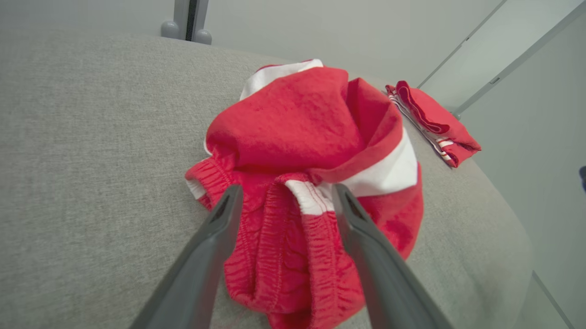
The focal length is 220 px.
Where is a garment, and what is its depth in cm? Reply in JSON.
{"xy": [310, 135], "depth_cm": 13.4}
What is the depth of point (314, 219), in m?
0.125
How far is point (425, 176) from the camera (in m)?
0.321
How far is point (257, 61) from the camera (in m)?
0.315
